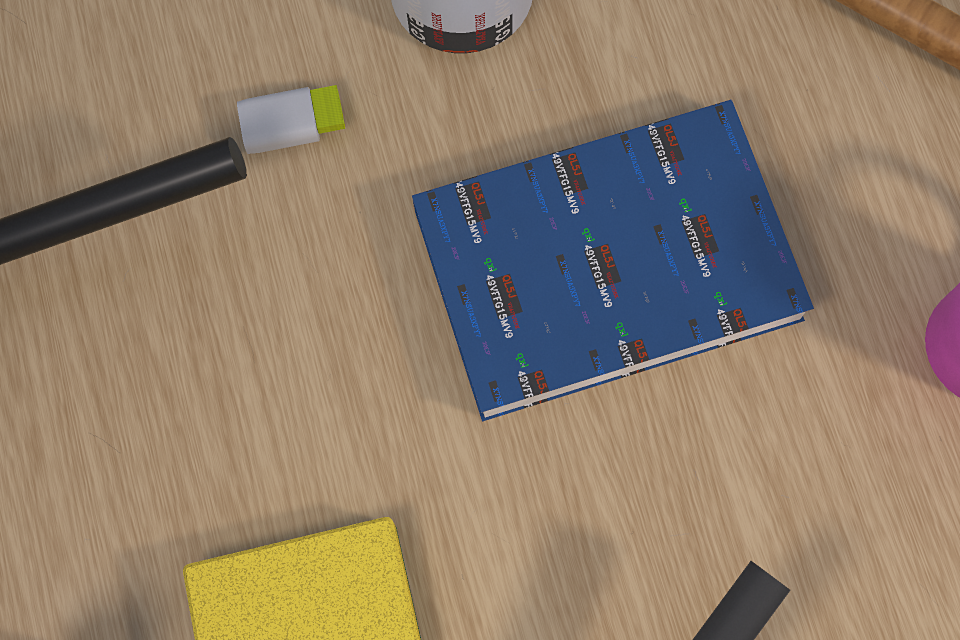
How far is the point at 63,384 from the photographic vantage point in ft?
2.434

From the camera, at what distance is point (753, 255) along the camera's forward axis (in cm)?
72.8

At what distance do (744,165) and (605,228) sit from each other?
8.1cm

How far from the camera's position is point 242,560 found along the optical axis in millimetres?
688

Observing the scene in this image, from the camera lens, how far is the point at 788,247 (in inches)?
28.71

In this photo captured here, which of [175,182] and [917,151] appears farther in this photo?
[917,151]

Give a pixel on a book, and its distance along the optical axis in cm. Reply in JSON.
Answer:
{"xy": [609, 259], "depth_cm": 72.9}

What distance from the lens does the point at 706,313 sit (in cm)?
72.1

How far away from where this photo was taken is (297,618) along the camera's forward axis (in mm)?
680

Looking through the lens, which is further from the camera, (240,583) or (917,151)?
(917,151)

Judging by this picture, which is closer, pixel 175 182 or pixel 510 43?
pixel 175 182

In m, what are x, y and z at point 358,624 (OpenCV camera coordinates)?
(-0.058, 0.146, 0.679)

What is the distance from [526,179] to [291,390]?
0.165 metres

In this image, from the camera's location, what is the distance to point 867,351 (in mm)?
739

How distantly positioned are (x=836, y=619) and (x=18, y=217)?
0.456 metres

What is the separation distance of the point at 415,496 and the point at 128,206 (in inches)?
8.08

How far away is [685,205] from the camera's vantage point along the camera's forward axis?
0.736 m

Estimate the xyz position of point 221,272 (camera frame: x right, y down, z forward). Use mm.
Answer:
(-139, -25, 757)
